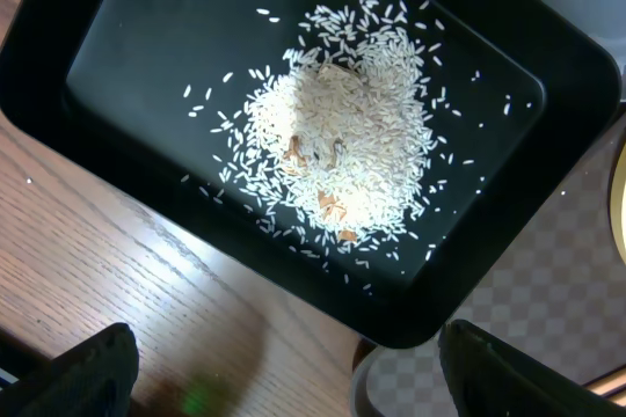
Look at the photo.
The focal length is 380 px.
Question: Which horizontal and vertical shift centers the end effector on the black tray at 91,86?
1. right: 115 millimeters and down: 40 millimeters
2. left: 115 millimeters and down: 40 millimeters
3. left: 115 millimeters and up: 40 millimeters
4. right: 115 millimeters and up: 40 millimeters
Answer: 3

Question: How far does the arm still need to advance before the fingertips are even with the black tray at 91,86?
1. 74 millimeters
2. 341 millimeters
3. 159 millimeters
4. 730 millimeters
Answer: 3

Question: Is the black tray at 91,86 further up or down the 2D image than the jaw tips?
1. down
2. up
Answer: 2

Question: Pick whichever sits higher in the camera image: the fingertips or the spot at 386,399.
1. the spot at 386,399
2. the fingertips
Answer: 2

